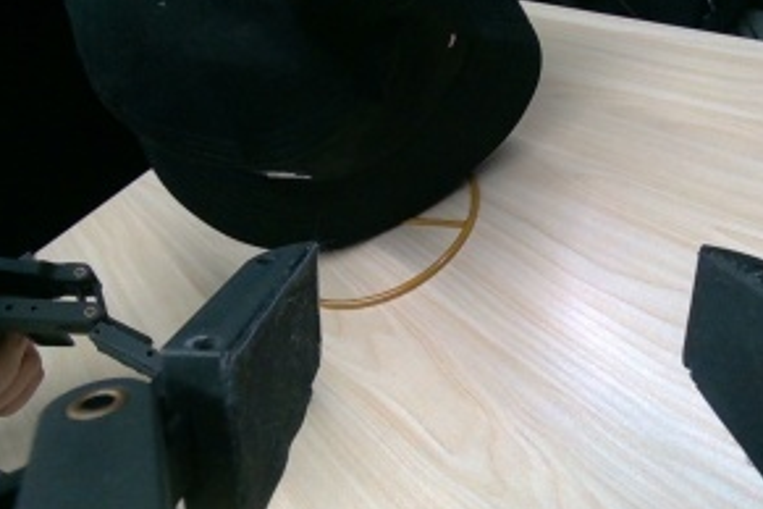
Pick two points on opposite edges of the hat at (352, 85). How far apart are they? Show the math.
Physical span ≈ 24.3 cm
Opposite edges: (93, 85), (536, 85)
Span in the image = 536 − 93 = 443 px
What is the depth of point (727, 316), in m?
0.087
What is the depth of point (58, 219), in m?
1.017
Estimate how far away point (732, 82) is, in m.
0.403
